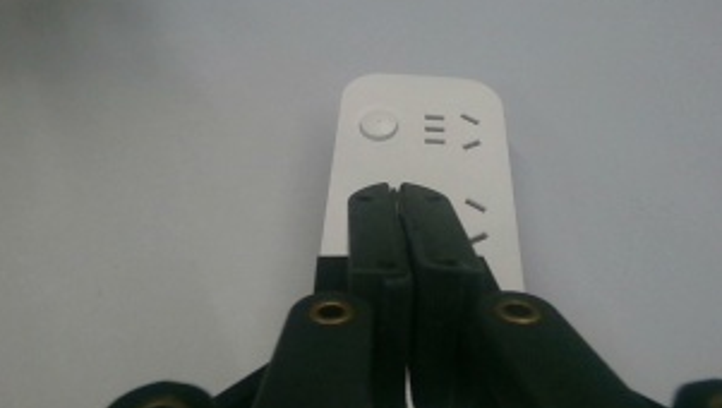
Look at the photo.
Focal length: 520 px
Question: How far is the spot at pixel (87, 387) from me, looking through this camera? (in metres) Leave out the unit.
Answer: 0.177

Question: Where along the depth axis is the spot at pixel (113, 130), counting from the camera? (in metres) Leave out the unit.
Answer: 0.244

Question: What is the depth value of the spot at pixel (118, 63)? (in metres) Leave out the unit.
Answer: 0.271

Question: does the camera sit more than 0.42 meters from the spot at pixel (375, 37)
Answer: No.

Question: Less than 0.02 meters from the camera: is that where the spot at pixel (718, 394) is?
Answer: No.

